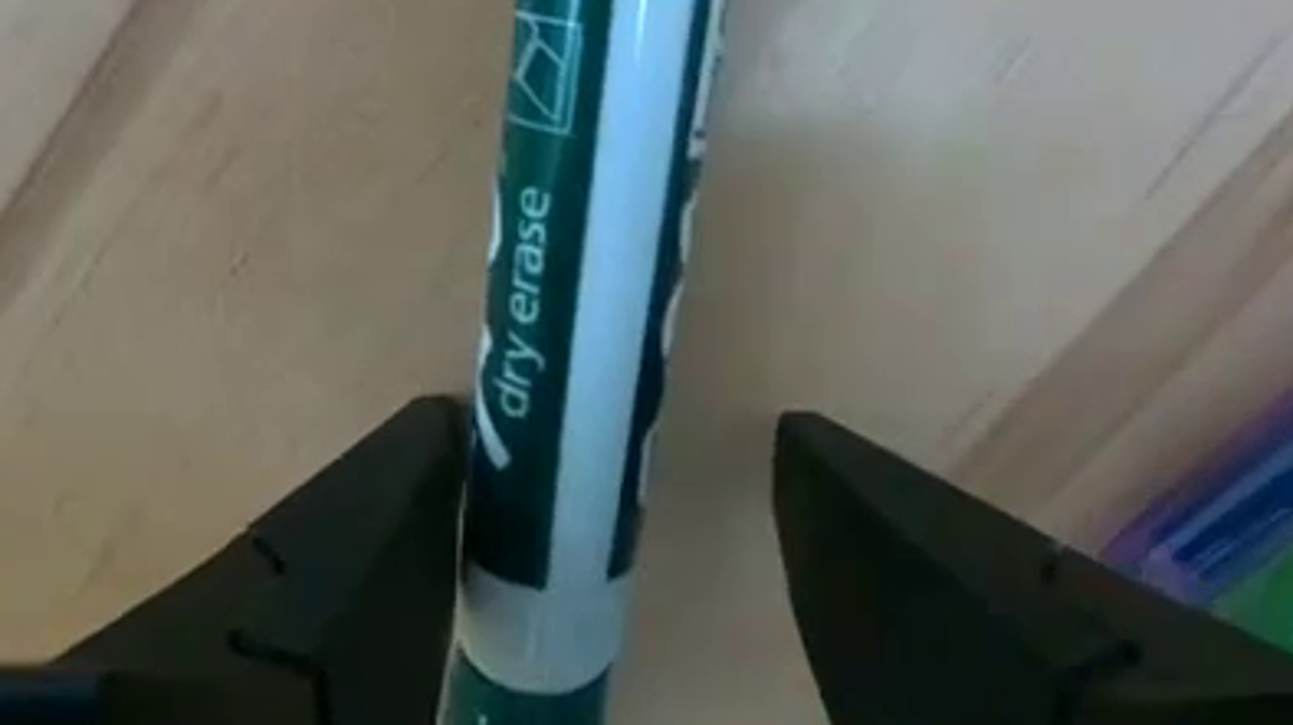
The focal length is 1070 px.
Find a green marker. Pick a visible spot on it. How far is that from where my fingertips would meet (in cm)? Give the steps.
Where the fingertips would meet: pixel (623, 454), depth: about 11.0 cm
Green marker: pixel (621, 231), depth: about 8.4 cm
Forward = object depth - fingertip depth = 8.4 - 11.0 = -2.6 cm
Right of the fingertips: about -0.2 cm
Down from the fingertips: about -2.2 cm
Total distance = sqrt(forward^2 + right^2 + down^2) = sqrt((-2.6)^2 + (-0.2)^2 + (-2.2)^2) = 3.4 cm
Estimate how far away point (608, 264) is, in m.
0.085
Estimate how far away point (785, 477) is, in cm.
10.0
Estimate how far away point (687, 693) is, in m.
0.118
